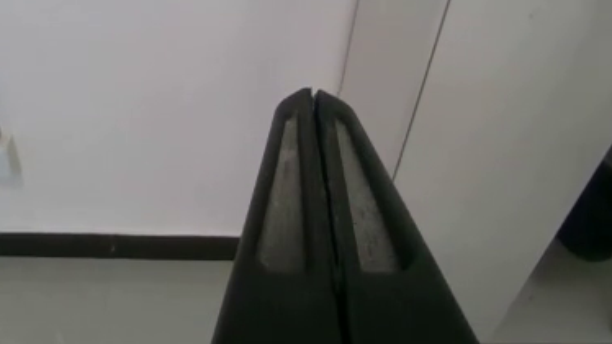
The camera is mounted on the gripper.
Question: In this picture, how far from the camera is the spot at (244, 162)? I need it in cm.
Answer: roughly 88.7 cm

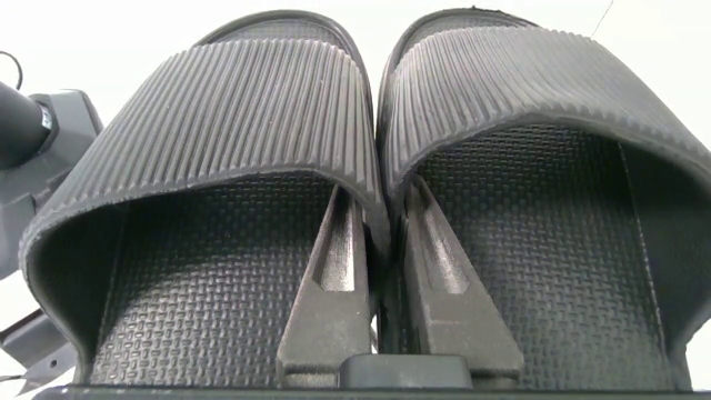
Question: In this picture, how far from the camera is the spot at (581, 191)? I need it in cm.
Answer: roughly 11.8 cm

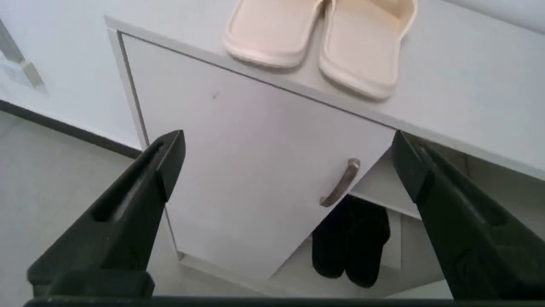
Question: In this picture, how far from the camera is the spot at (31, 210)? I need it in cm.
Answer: roughly 85.0 cm

